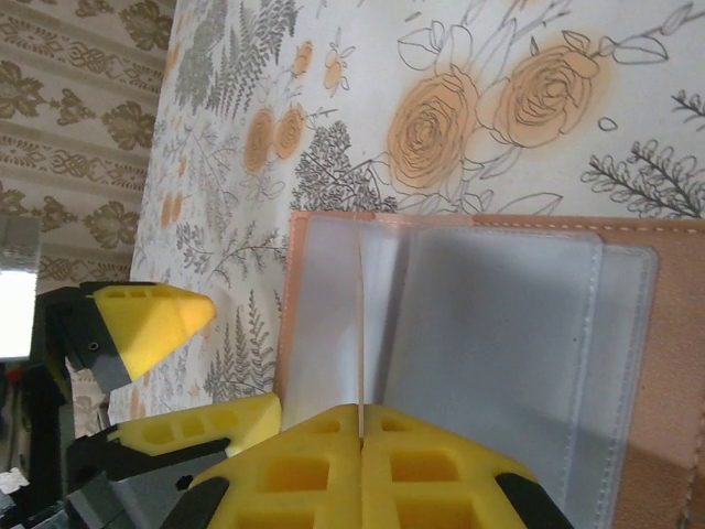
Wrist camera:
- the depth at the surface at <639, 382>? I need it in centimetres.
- It's roughly 7.9 cm from the lens.
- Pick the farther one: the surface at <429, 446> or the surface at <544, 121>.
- The surface at <544, 121> is farther.
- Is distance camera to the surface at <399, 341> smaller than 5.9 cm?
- no
